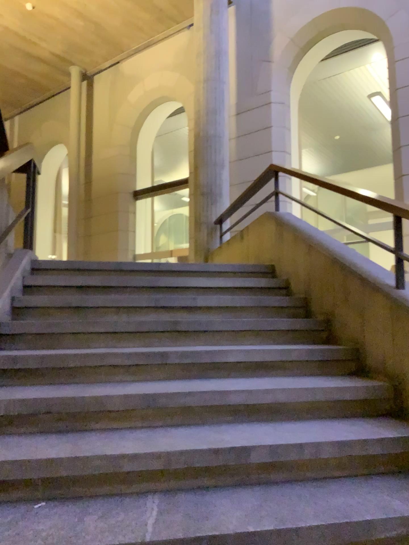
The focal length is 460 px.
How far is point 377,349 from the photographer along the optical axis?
2332 mm

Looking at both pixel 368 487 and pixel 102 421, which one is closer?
pixel 368 487

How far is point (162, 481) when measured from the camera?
5.45 ft

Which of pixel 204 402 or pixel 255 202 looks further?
pixel 255 202

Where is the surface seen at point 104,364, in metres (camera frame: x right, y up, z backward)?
(-0.51, -0.50, -2.33)

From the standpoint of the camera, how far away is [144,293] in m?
3.12

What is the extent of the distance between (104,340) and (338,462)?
1364 millimetres

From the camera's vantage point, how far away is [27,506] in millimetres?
1478

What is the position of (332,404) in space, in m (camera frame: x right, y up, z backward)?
(0.61, -0.66, -2.17)

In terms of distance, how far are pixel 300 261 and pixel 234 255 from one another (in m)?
1.49

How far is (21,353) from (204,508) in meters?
1.29

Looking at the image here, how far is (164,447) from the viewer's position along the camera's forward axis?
1.67 meters

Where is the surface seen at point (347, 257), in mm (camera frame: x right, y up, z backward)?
(866, 54, -2756)

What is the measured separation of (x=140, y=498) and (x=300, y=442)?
643mm

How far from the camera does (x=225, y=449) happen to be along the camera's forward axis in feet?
5.63

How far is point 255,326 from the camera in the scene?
9.32 feet

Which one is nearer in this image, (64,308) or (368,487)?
(368,487)

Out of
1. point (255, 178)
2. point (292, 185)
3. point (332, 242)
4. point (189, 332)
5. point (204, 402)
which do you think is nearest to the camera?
point (204, 402)

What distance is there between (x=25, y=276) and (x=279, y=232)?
1.96 m

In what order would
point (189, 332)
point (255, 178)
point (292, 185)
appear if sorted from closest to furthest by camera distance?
1. point (189, 332)
2. point (292, 185)
3. point (255, 178)

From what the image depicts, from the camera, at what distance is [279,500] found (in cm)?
156

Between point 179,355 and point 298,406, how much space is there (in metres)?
0.69

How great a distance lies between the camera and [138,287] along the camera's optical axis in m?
3.21
